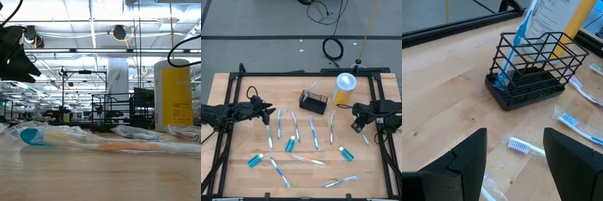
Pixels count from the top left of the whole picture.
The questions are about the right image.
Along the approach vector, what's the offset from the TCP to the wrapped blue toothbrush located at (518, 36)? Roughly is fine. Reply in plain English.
The gripper's remaining advance to be level with the wrapped blue toothbrush located at (518, 36) is 20 centimetres.
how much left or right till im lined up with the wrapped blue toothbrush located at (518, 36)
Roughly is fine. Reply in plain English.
For the fingers to line up with the wrapped blue toothbrush located at (518, 36), the hand should shift 2 centimetres to the right.
